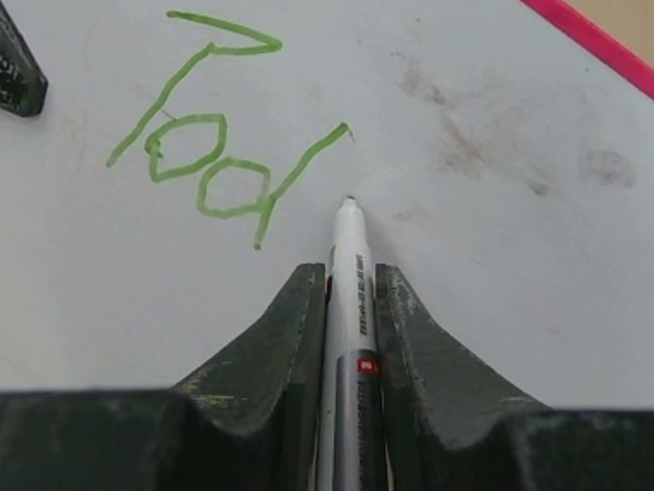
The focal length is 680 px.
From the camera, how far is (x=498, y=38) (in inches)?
6.46

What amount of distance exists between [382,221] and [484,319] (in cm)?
4.0

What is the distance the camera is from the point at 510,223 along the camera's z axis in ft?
0.591

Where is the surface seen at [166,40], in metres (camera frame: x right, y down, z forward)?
(-0.044, -0.057, 0.185)

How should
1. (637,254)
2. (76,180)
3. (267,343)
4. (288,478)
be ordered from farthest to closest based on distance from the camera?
(76,180)
(637,254)
(267,343)
(288,478)

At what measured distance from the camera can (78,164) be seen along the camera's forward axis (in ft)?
0.676

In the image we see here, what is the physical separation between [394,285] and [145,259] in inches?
4.27

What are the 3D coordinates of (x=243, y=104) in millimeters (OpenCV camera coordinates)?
(-23, -39, 186)

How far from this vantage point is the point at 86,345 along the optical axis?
229 mm

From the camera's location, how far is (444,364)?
9.1 cm

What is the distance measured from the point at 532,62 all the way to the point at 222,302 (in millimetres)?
114

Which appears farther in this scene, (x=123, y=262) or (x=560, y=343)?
(x=123, y=262)

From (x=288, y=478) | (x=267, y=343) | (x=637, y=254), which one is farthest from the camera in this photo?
(x=637, y=254)

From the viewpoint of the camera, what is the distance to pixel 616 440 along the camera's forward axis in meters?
0.033

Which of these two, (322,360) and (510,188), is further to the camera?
(510,188)

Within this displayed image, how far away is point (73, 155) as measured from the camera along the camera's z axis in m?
0.205

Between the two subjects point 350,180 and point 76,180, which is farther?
point 76,180

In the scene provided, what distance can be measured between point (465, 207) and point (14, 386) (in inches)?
6.61

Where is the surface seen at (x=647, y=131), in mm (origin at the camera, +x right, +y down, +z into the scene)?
(80, -28, 164)

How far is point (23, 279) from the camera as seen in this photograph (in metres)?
0.226

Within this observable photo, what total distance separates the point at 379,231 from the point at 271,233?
0.032 meters

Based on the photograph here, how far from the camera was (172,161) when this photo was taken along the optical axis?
0.198m

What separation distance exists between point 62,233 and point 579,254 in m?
0.155
